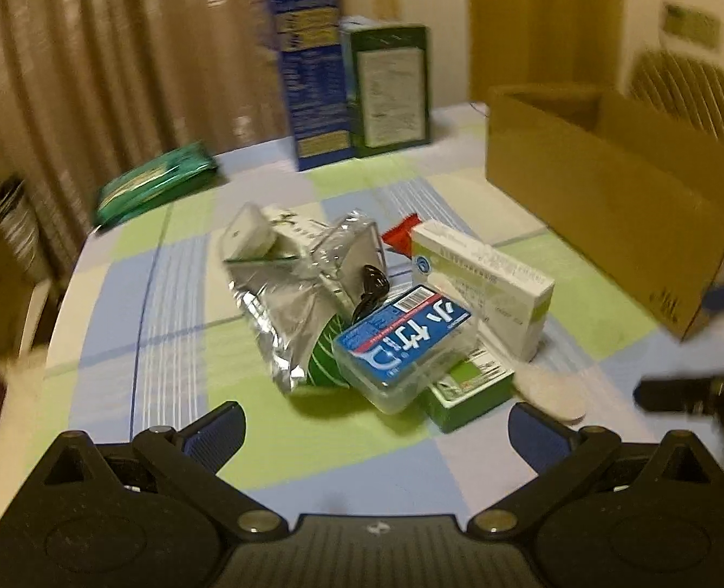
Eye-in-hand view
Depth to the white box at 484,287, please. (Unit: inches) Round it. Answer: 11
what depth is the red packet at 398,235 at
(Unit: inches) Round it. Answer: 15
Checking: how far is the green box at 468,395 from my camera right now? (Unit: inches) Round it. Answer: 9
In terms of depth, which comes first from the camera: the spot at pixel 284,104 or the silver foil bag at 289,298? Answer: silver foil bag at 289,298
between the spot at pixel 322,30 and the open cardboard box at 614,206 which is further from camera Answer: spot at pixel 322,30
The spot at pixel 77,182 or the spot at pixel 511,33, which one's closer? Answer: spot at pixel 511,33
